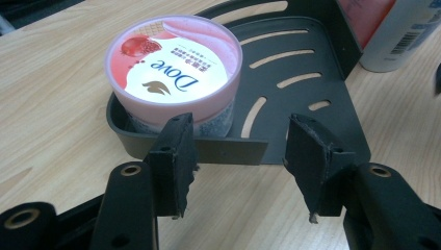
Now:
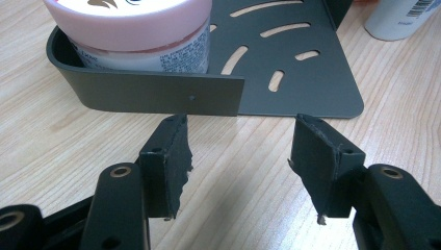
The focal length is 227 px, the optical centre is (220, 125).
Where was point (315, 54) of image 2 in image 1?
[327, 104]
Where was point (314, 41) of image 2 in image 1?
[325, 90]
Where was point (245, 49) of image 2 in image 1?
[264, 100]
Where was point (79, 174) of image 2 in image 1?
hidden
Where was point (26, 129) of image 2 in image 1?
[84, 177]
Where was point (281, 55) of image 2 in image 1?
[296, 106]
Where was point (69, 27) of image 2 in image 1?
[129, 106]
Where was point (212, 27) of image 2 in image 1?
hidden
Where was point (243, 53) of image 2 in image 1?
[262, 104]
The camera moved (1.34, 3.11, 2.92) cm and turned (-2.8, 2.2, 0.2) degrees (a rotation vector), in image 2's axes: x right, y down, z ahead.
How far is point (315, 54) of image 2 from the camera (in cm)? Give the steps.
Match in image 1: (327, 104)
Lens distortion: small
With the camera's turn undone = (327, 104) rotated by (2.8, -2.2, -0.2) degrees = (317, 93)
Disparity in y = 93 - 54 = 39 px
Pixels from centre = 93 - 125 = -32 px
Depth = (focal length * move down - pixels from centre * move ahead) / disparity = (227 * 3.11 - (-32) * 2.92) / 39 = (705.97 - (-93.44)) / 39 = 799.41 / 39 = 20.5 cm
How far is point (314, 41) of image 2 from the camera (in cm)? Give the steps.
Match in image 1: (325, 90)
Lens distortion: small
With the camera's turn undone = (325, 90) rotated by (2.8, -2.2, -0.2) degrees = (315, 79)
Disparity in y = 79 - 41 = 38 px
Pixels from centre = 79 - 125 = -46 px
Depth = (focal length * move down - pixels from centre * move ahead) / disparity = (227 * 3.11 - (-46) * 2.92) / 38 = (705.97 - (-134.32)) / 38 = 840.29 / 38 = 22.1 cm
